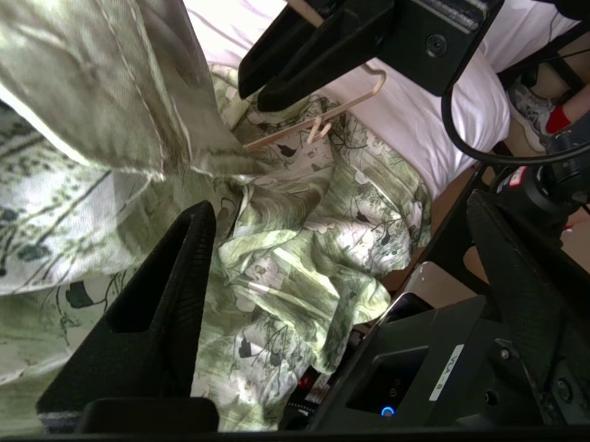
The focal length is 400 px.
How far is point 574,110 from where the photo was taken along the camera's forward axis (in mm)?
1246

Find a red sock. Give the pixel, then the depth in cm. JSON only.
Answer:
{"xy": [557, 117], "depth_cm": 129.9}

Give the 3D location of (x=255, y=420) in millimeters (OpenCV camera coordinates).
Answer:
(-43, 217, 426)

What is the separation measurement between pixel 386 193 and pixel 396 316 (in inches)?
6.11

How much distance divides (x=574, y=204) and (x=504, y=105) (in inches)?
10.14

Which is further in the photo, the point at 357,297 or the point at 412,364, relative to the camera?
the point at 357,297

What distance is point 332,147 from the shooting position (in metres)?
0.495

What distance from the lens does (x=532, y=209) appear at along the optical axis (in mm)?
481

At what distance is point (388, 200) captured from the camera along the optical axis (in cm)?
50.8

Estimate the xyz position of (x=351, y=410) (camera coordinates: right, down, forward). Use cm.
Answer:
(5.4, 18.7, 38.3)

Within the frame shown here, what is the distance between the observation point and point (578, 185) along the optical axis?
426 mm

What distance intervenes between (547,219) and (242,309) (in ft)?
1.277

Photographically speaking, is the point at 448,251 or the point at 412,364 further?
the point at 448,251

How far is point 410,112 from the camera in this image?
0.551 meters

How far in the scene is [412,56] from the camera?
18.2cm

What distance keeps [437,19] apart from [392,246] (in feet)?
1.205

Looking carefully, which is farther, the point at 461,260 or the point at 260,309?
the point at 461,260

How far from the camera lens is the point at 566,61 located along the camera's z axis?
142.6 centimetres
